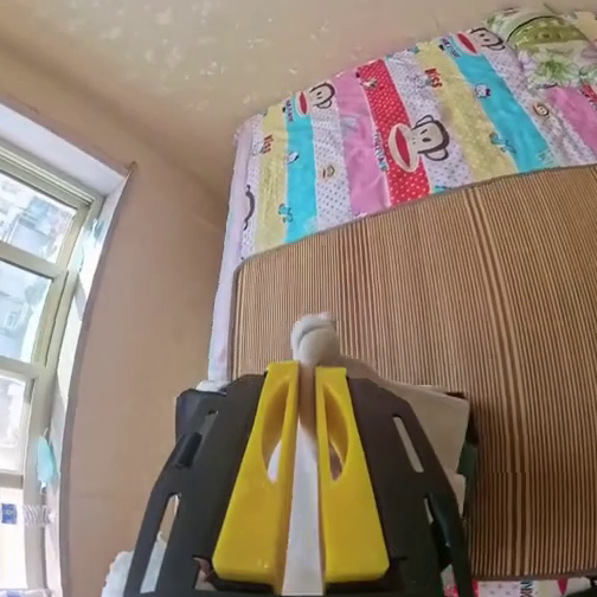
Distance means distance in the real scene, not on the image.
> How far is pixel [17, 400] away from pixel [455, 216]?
1.595 m
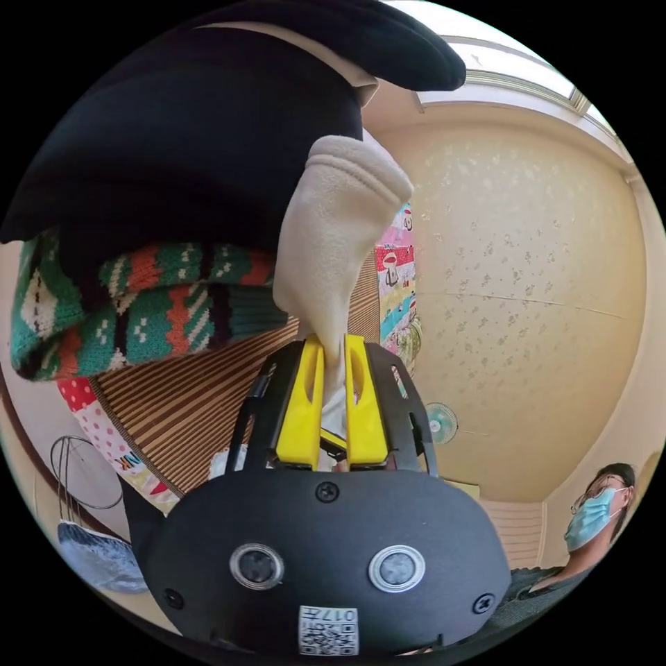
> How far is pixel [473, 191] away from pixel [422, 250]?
0.627 m
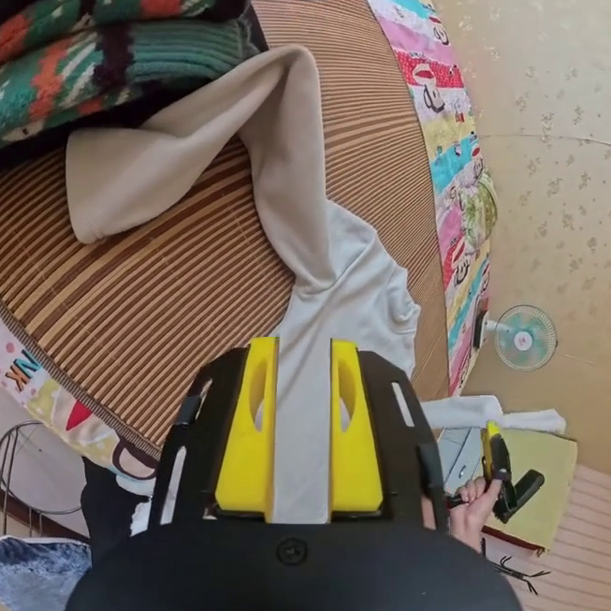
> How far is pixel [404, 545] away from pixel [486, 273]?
1.725 m
